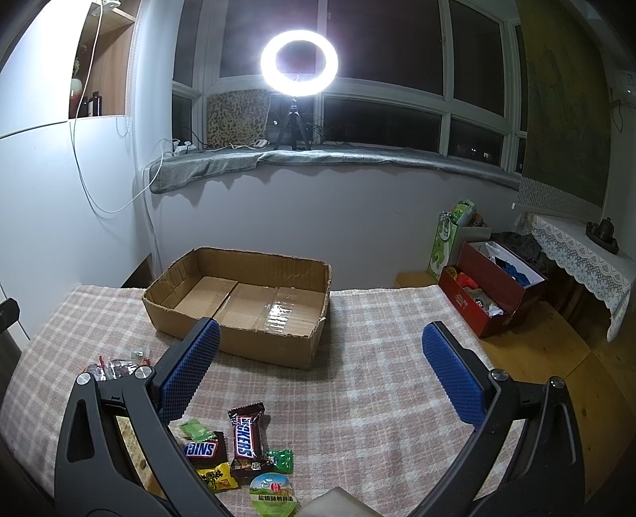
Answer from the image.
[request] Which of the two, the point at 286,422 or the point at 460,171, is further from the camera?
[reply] the point at 460,171
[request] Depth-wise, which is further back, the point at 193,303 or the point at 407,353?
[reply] the point at 193,303
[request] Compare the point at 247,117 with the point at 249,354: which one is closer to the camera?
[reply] the point at 249,354
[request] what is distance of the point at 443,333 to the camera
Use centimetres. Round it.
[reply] 9 cm
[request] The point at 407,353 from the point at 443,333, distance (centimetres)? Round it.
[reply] 24 cm
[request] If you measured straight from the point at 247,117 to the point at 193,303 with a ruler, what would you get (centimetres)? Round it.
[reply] 121 cm
